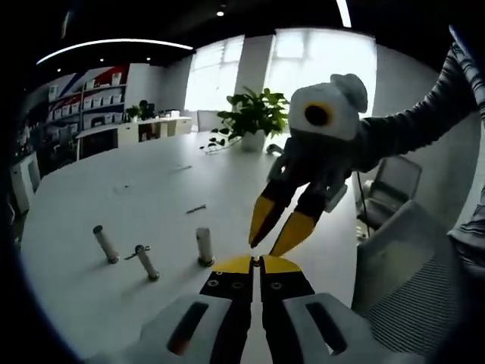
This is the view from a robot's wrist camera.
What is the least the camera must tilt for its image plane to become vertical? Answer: ~25 deg
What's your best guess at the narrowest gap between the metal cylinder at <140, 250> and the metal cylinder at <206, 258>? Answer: ~3 in
